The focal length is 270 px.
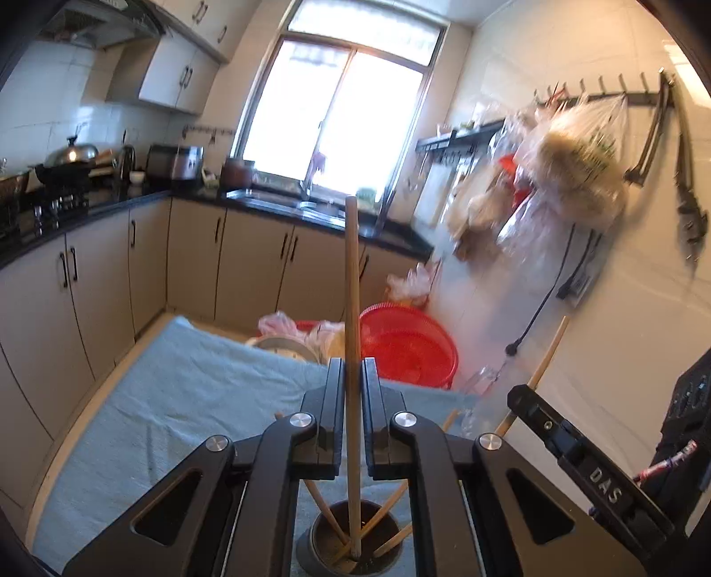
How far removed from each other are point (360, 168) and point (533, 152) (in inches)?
58.70

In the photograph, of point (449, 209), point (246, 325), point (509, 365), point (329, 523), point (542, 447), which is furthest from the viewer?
point (246, 325)

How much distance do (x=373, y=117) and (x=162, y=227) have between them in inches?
59.65

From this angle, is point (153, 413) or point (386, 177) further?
point (386, 177)

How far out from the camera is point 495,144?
25.97 inches

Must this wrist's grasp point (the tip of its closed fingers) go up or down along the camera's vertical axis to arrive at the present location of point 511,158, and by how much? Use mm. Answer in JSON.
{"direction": "up", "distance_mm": 436}

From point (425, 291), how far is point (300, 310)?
689 millimetres

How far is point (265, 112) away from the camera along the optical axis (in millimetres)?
1553

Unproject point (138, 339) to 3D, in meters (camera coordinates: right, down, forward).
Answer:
(-1.191, 0.243, 1.163)

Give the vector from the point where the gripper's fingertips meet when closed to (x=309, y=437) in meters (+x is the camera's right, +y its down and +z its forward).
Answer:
(-0.013, 0.008, -0.056)

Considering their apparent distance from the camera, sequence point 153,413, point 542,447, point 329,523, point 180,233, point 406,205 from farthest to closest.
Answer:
point 406,205
point 180,233
point 542,447
point 153,413
point 329,523

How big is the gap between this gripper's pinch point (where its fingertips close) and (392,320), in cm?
82.5

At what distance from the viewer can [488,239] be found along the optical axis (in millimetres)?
851

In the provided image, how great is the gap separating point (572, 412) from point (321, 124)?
1988mm

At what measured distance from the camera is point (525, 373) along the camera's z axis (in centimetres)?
57.4

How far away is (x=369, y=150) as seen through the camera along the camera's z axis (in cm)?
169.8

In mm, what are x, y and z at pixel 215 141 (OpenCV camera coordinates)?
(-962, -1077, 1511)

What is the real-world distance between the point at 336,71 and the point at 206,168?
115.9 cm

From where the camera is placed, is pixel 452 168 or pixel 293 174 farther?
pixel 293 174

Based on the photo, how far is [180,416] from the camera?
0.972 feet

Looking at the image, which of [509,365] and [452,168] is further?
[452,168]

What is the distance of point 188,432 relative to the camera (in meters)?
0.281

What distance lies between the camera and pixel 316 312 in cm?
150.3

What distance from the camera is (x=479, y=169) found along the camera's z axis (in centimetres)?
91.2

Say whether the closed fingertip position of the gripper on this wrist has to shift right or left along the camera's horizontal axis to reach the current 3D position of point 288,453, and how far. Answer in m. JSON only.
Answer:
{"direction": "left", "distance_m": 0.017}

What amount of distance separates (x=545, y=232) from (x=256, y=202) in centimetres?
132.0

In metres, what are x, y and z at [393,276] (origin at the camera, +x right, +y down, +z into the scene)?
(0.190, -0.094, 1.295)
